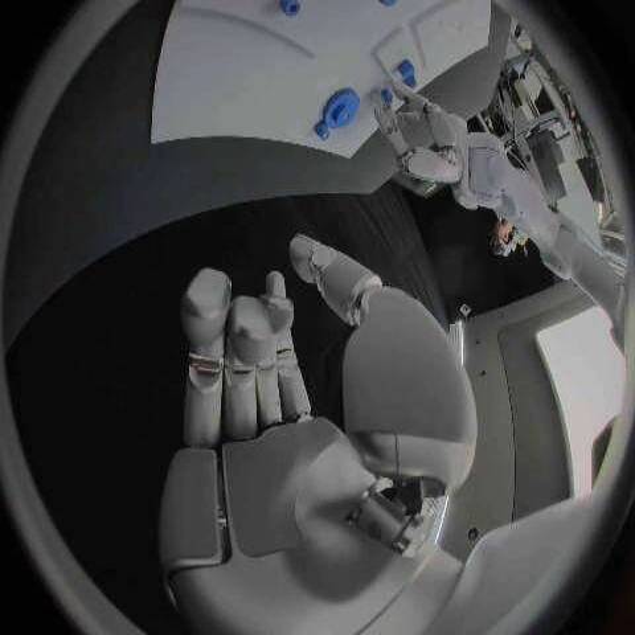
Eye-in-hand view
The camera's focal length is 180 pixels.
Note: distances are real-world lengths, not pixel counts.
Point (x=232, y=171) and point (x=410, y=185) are 151.7 centimeters apart.
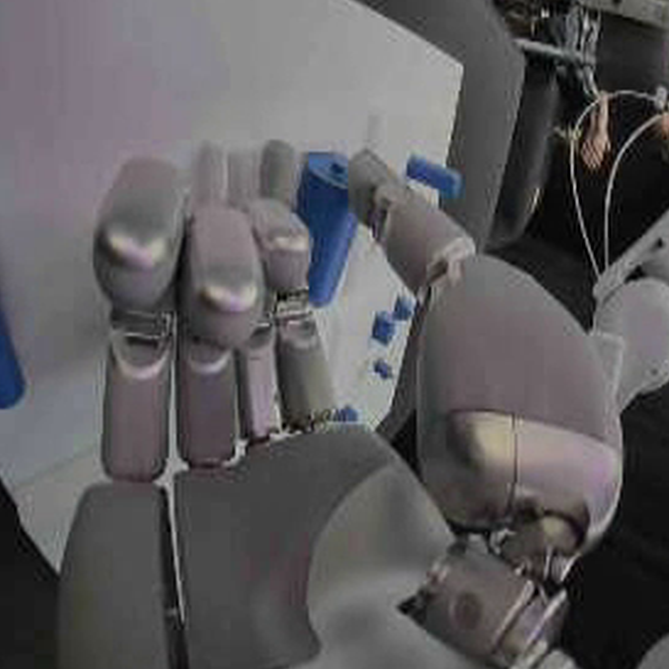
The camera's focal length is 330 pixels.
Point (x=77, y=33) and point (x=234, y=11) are 5.8 centimeters apart.
